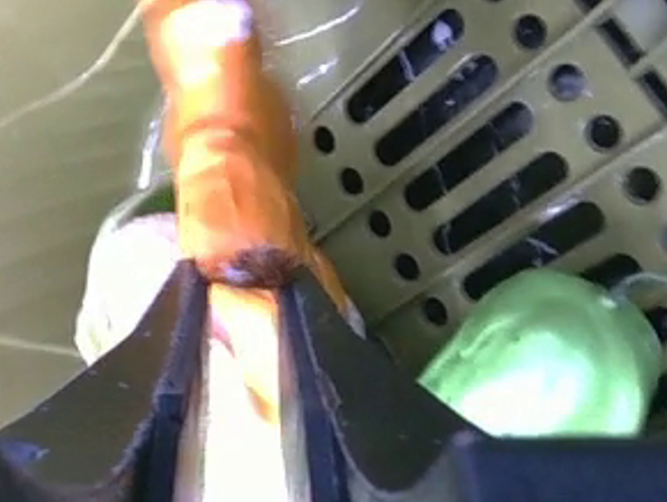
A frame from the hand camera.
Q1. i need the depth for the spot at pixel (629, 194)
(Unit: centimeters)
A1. Roughly 22.8 cm

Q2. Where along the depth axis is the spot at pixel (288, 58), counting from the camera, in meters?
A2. Roughly 0.283 m

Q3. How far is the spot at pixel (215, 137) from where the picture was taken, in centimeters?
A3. Roughly 15.1 cm

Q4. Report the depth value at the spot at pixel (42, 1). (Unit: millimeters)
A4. Roughly 216 mm

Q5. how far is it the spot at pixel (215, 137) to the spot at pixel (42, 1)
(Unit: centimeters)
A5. Roughly 9.5 cm

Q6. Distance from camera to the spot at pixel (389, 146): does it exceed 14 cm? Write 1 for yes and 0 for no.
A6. 1

